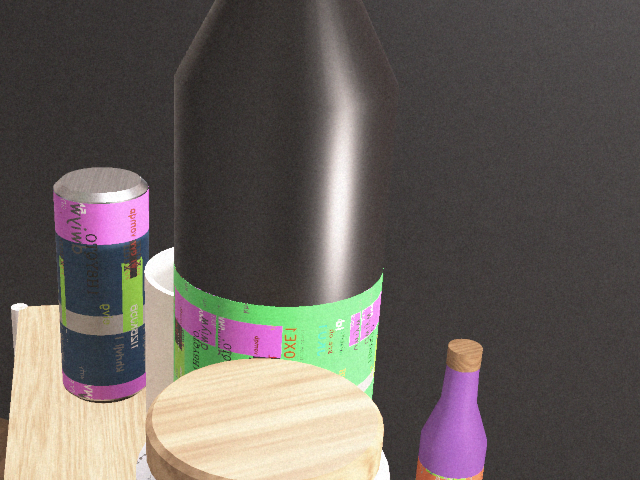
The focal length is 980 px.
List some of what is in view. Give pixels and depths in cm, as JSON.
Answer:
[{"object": "bottle", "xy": [455, 421], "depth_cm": 85.6}]

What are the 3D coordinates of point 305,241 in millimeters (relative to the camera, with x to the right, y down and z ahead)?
(-5, 1, 363)

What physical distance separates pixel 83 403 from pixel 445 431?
379mm

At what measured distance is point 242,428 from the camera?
1.026 ft

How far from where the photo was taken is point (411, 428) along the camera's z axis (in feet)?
4.011

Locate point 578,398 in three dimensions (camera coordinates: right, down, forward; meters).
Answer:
(0.295, 0.181, 1.117)

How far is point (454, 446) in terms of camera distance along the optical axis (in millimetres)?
857

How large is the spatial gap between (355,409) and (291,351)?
0.193 ft

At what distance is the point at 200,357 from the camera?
15.44 inches

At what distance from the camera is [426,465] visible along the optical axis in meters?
0.876

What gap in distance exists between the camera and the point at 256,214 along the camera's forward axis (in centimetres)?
35.8

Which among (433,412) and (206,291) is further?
(433,412)

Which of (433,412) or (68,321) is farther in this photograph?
(433,412)

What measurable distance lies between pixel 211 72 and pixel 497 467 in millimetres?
939

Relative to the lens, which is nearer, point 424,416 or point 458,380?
point 458,380

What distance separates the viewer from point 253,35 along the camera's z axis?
1.137 feet

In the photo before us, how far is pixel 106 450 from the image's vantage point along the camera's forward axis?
1.780 ft

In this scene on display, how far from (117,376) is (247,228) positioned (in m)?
0.251
